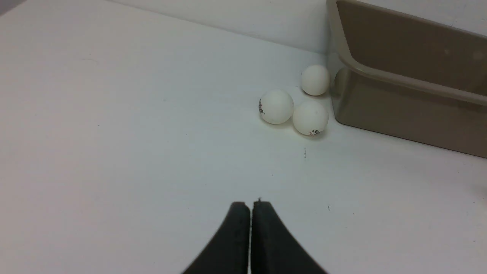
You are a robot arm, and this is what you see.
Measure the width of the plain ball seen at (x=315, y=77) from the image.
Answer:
About 3.7 cm, judging by the image.
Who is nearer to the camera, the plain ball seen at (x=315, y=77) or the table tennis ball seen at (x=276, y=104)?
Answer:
That would be the table tennis ball.
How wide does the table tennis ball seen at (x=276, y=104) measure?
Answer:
Probably around 3.9 cm.
